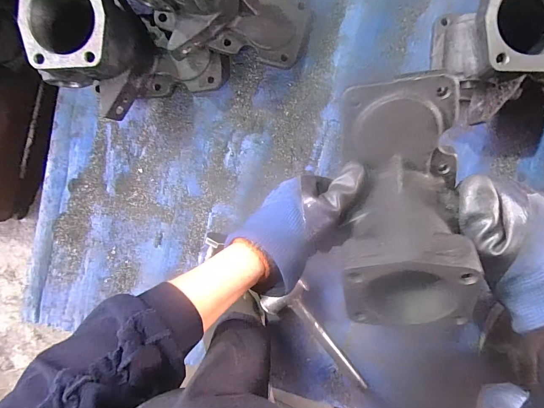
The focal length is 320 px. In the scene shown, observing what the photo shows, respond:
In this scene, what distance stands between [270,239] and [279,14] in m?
0.310

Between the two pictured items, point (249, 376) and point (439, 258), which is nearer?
point (439, 258)

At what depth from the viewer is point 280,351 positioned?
512 mm

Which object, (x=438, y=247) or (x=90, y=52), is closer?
(x=438, y=247)

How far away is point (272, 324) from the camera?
0.505m

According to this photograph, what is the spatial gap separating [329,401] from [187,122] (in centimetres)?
47.5

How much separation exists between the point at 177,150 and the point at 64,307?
31.4 centimetres

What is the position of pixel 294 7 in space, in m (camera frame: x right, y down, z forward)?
(0.030, -0.258, 0.418)

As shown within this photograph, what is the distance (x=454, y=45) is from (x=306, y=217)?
249 mm

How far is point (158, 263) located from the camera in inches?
19.95

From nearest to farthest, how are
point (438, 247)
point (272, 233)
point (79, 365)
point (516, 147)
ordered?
point (79, 365) < point (438, 247) < point (272, 233) < point (516, 147)

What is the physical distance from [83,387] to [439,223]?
0.269 meters

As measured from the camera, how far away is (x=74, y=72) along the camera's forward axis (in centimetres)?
38.3

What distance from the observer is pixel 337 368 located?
1.617ft

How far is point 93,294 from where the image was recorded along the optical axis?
0.527m

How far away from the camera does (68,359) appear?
0.219 meters

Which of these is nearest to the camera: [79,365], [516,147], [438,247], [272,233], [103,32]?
[79,365]

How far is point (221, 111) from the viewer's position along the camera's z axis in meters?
0.467

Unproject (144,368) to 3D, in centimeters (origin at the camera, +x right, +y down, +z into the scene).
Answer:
(-8.6, 11.2, 22.7)

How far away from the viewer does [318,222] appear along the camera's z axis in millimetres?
287

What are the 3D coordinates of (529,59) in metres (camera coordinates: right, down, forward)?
(0.247, -0.139, 0.293)

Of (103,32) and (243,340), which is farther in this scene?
(103,32)

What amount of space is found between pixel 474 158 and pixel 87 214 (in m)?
0.574
